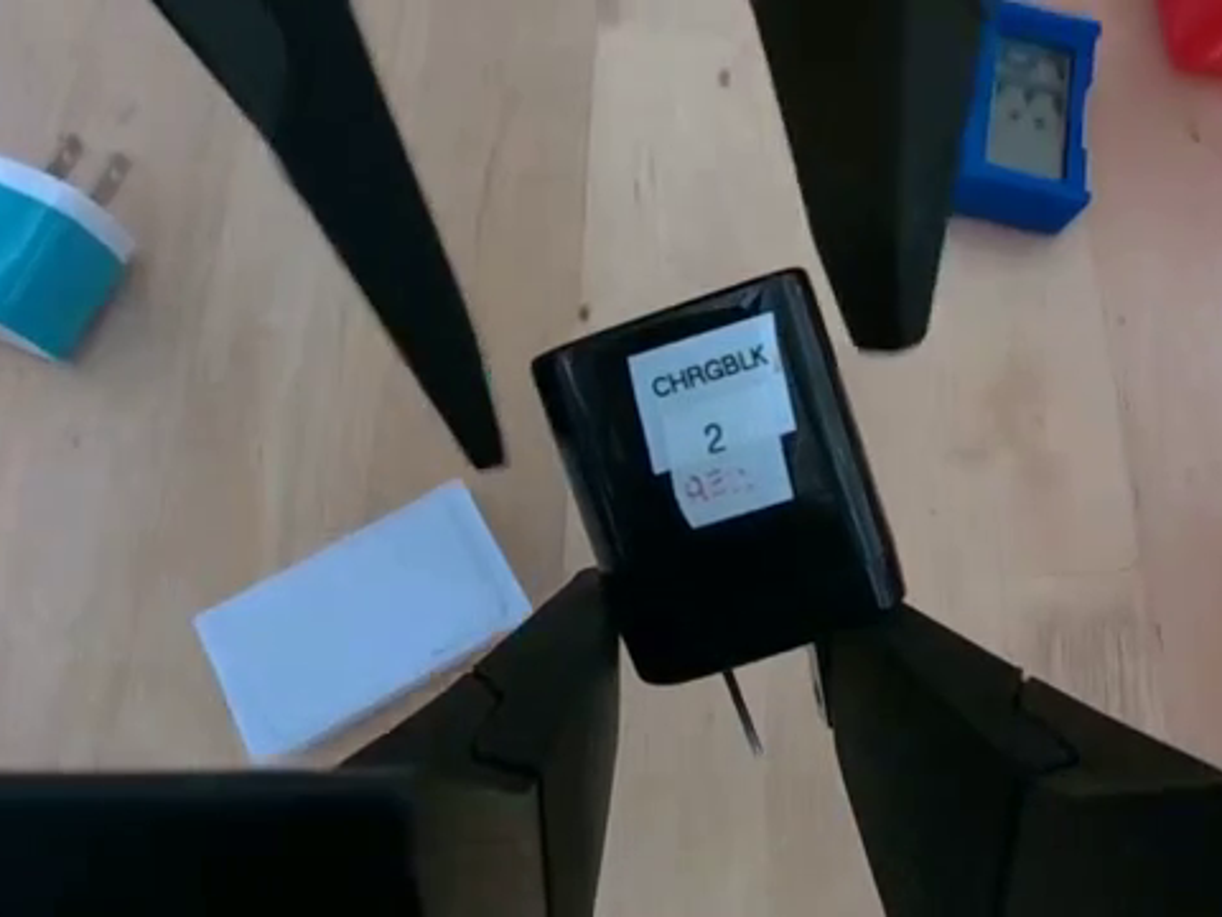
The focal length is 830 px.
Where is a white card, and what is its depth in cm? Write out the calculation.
Pixel: (362, 622)
Edge pixels: (224, 696), (500, 549)
Span in pixels = sqrt((500 - 224)^2 + (696 - 549)^2) = 313 px
Real span: about 6.2 cm
Distance = focal length * real span / span in pixels = 830 * 6.2 / 313 = 16.4 cm
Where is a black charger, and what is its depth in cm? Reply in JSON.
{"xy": [716, 477], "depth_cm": 8.6}
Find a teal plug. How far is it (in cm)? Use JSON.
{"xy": [16, 253], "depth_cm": 17.6}
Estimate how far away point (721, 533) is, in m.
0.087
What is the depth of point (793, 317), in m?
0.085
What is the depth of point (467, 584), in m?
0.174
